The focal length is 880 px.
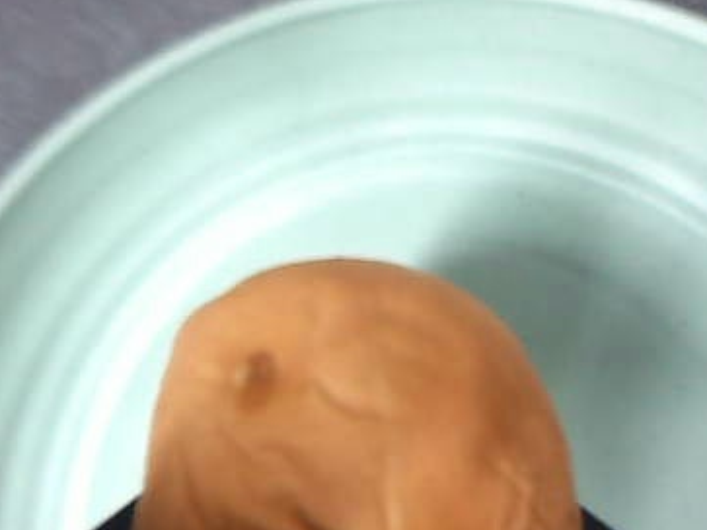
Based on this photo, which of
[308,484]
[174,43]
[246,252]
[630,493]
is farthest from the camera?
[174,43]

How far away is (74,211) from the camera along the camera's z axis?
163mm

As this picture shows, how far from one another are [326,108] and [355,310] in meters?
0.071

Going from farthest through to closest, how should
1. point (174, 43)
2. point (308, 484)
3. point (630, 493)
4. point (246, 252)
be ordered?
point (174, 43) > point (246, 252) > point (630, 493) > point (308, 484)

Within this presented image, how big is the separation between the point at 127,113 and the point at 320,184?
37 millimetres

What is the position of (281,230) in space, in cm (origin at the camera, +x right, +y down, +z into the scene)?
(-1.3, -0.6, 16.3)

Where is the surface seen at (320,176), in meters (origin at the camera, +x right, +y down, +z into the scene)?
(-0.006, -0.016, 0.162)

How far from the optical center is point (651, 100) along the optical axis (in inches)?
5.60

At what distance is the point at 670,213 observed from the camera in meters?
0.146

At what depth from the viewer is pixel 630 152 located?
0.480 feet

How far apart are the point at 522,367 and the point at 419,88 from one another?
71 millimetres

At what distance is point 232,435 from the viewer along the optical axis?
8.7 cm

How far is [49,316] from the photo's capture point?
166 mm

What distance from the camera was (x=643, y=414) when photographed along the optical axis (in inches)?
5.71

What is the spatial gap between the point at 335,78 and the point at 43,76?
7.4 cm

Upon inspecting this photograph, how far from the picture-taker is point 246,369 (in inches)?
3.62

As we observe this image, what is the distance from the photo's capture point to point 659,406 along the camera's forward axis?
5.69 inches

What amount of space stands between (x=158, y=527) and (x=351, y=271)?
35 millimetres

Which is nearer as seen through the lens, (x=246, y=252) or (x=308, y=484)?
(x=308, y=484)

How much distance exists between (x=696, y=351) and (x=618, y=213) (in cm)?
2.6

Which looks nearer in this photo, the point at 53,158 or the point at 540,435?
the point at 540,435

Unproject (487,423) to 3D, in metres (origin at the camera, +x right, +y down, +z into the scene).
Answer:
(0.014, 0.016, 0.089)

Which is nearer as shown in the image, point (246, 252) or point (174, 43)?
point (246, 252)
